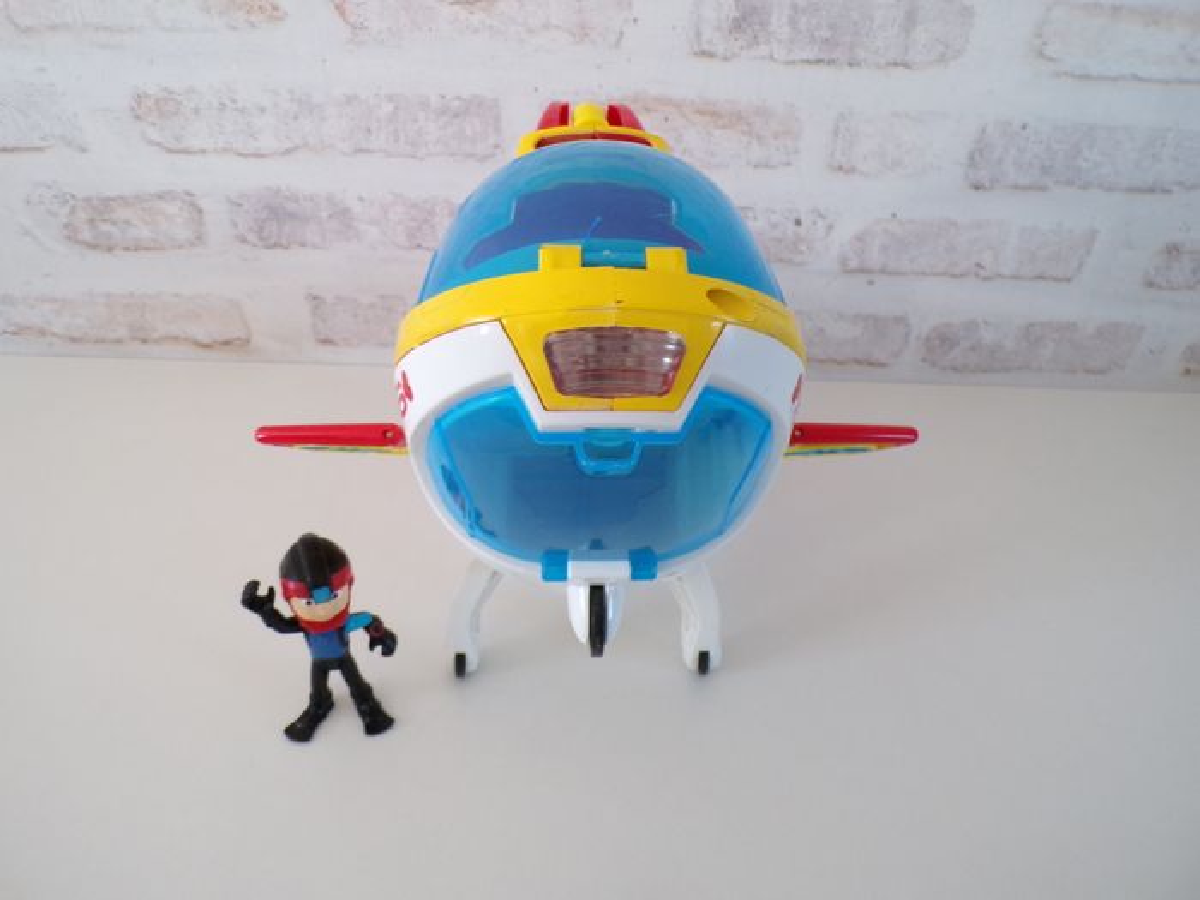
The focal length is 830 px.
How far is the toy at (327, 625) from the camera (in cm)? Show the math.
Edges: (302, 534), (370, 736)
Real span ~ 7.5 cm
Span in pixels = sqrt((370 - 302)**2 + (736 - 534)**2) = 213 px
Distance = focal length * real span / span in pixels = 830 * 7.5 / 213 = 29.2 cm
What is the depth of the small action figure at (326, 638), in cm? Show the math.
Edges: (303, 534), (370, 735)
Real span ~ 7.5 cm
Span in pixels = sqrt((370 - 303)**2 + (735 - 534)**2) = 212 px
Distance = focal length * real span / span in pixels = 830 * 7.5 / 212 = 29.4 cm
